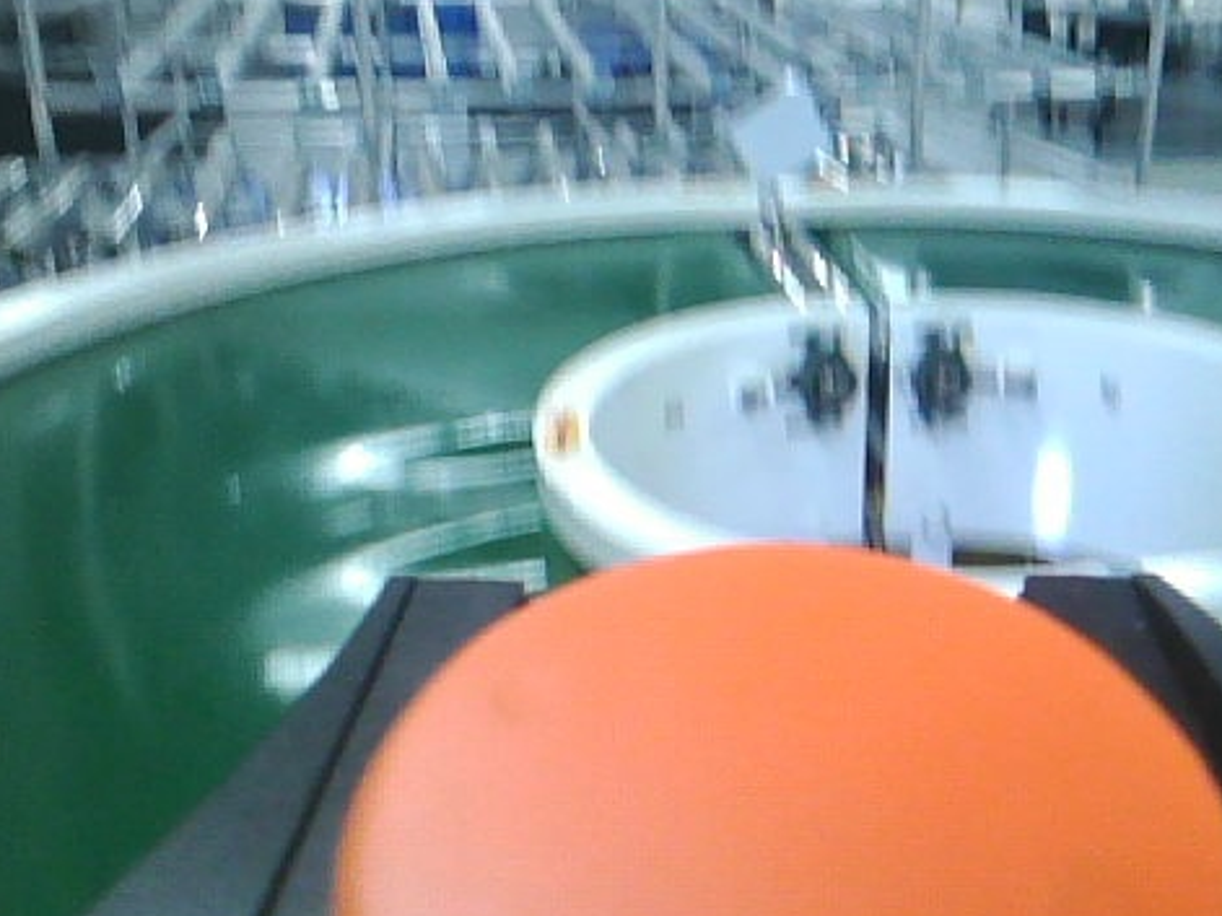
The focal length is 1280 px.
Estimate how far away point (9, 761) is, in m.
0.604
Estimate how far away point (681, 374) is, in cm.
108.6
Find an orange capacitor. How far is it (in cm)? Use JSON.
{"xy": [745, 769], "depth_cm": 8.0}
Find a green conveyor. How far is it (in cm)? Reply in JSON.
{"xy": [151, 538], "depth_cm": 82.1}
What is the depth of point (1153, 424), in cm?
113.9
